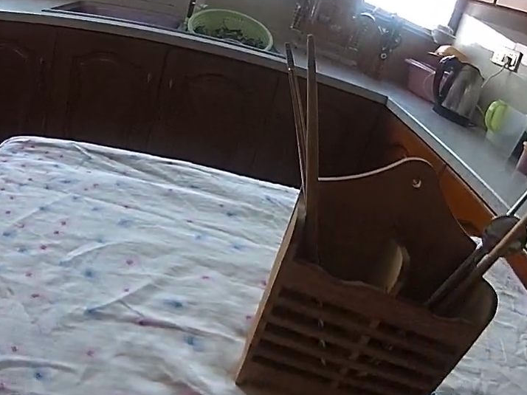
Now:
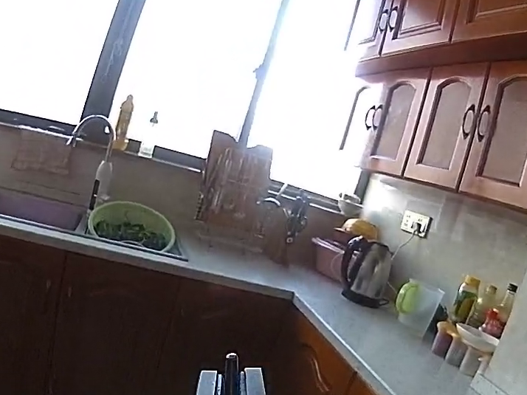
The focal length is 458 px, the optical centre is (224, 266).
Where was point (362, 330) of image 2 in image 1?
[452, 139]
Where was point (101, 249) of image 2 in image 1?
[204, 43]
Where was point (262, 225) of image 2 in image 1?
[357, 38]
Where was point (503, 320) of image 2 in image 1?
out of view
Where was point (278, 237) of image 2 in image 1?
[373, 52]
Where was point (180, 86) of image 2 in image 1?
out of view
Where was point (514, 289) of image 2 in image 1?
out of view
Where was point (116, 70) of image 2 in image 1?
out of view
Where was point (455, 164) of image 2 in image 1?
out of view
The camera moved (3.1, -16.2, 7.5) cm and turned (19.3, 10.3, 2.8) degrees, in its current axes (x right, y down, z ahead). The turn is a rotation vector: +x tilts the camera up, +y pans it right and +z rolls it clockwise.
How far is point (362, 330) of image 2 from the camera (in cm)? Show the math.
In image 1: (452, 139)
Lens distortion: too large to triangulate
Estimated depth ≈ 125.8 cm
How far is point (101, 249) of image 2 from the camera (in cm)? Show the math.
In image 1: (204, 43)
Lens distortion: too large to triangulate
Estimated depth ≈ 128.9 cm
